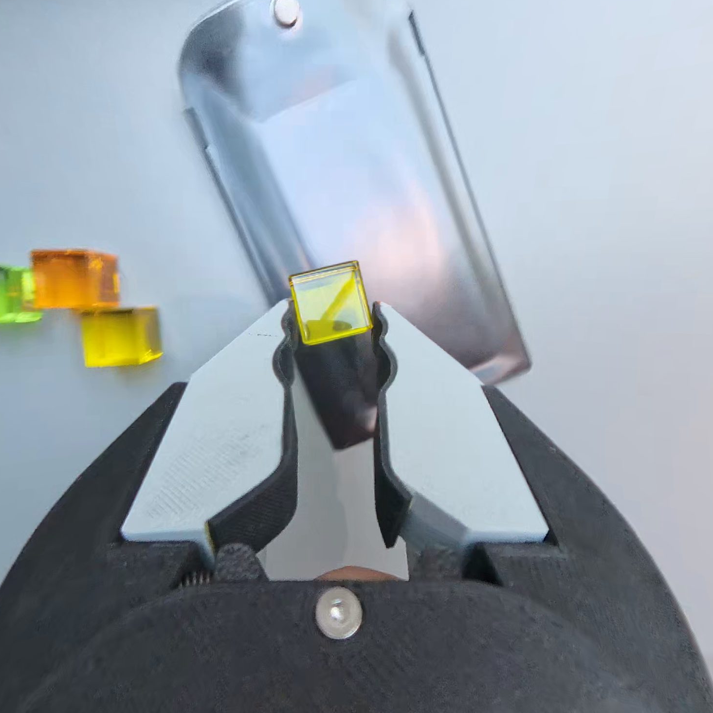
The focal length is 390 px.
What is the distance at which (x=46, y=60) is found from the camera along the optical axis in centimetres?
17.0

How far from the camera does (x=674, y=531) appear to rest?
24.7cm

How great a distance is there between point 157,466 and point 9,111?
21.0 cm

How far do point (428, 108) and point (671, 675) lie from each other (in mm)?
207

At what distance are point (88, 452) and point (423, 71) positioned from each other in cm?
25.3

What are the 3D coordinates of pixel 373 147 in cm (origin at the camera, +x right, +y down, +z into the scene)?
(0.7, -10.0, 18.5)

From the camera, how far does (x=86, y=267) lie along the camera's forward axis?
0.557 ft

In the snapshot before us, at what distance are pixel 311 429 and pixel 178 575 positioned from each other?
0.154 meters

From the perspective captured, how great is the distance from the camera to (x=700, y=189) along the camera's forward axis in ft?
0.708

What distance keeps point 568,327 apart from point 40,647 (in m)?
0.236

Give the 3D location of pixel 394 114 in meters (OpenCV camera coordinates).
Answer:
(0.017, -0.115, 0.183)

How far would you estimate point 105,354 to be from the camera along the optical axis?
0.176 m

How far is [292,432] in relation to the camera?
0.268ft

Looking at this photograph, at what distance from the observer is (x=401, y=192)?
0.191 metres

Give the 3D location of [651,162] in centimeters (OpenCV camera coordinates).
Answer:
(15.3, -10.2, 21.0)

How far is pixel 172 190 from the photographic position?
0.185 m

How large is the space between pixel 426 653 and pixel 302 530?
0.613ft

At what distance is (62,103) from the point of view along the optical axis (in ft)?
0.568

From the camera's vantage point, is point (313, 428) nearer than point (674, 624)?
No

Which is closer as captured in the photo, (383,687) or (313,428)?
(383,687)
